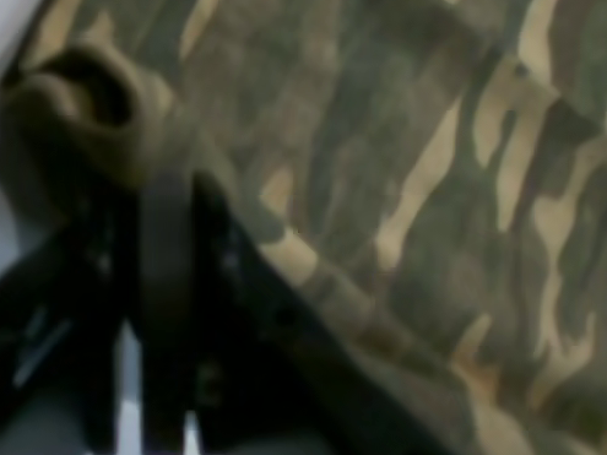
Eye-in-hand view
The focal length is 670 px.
Along the camera's viewing axis, the point at 487,202 is 191 mm out.
The point at 542,339 is at a depth of 195 mm.
Out of the point at 101,96 and the point at 232,269, closest to the camera is the point at 232,269.
Taking depth into account, the point at 487,202 and the point at 480,304 are 27 mm apart.
The direct distance between the point at 101,96 and the point at 542,339 works out to 136 mm.
The point at 525,292 lies at roughly 194 mm from the camera.
